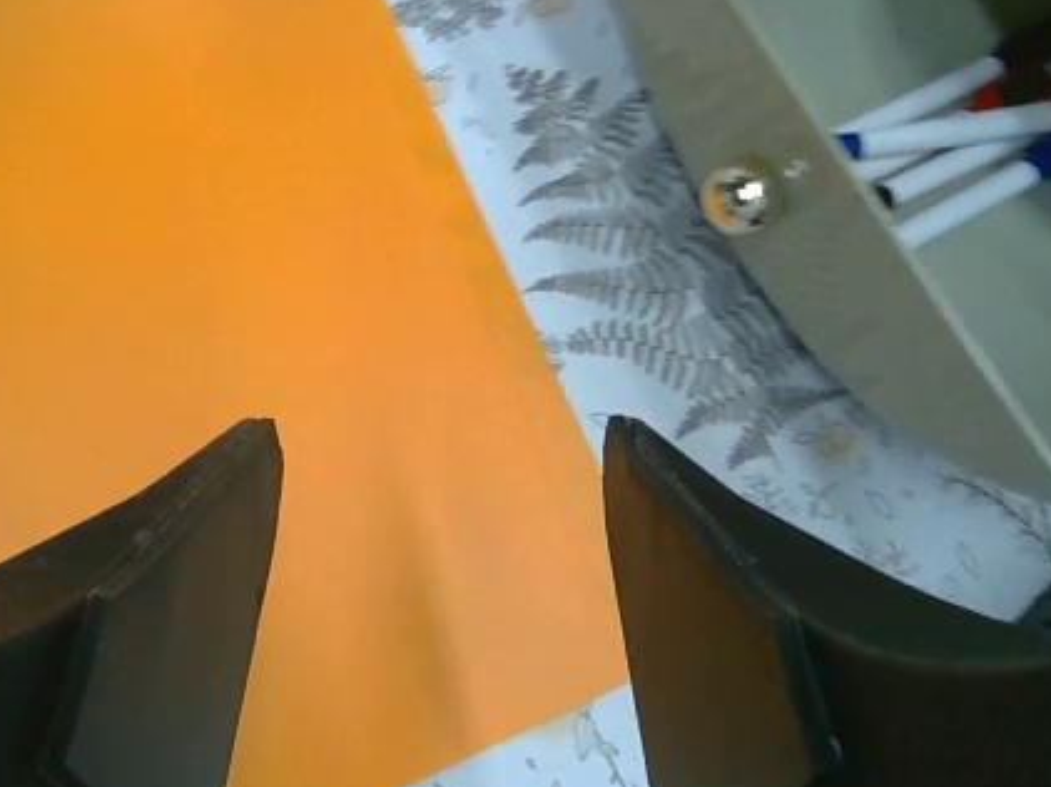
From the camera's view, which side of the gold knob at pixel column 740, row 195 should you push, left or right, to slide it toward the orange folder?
right

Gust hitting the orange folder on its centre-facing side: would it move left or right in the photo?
left

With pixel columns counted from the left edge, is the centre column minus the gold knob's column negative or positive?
negative

